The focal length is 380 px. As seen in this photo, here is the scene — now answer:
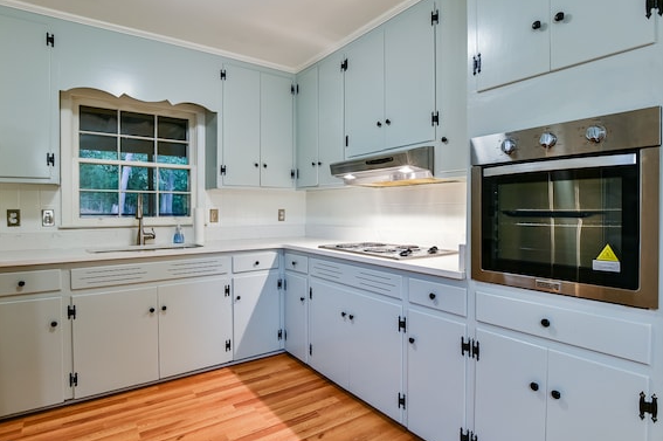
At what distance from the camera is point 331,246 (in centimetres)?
274

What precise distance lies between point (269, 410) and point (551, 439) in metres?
1.50

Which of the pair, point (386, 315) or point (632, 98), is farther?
point (386, 315)

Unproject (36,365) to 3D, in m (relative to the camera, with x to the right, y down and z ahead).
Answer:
(-1.71, 0.84, 2.12)

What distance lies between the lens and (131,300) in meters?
2.42

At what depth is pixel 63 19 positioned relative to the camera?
7.77 feet

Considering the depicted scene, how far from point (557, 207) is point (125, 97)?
291 centimetres

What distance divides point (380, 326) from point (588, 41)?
160 centimetres

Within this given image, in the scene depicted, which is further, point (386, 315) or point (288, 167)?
point (288, 167)

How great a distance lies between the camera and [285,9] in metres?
2.39

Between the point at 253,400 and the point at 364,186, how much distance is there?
177cm

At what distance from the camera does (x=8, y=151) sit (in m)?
2.23

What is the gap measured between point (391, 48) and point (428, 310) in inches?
65.5

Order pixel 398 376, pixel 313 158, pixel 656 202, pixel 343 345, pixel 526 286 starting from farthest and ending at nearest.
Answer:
pixel 313 158
pixel 343 345
pixel 398 376
pixel 526 286
pixel 656 202

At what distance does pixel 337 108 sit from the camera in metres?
2.94

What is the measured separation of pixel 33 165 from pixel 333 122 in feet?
6.79

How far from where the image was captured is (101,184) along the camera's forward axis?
9.26 feet

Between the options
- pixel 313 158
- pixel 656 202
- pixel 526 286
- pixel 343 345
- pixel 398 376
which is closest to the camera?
pixel 656 202

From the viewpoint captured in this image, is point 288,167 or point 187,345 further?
point 288,167

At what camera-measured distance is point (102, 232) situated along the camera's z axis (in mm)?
2771

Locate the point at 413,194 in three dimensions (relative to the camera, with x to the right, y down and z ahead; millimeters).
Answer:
(591, -189, 2765)

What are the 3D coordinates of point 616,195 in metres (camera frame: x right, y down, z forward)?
(0.94, -0.08, 1.29)

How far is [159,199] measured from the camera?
3.08m
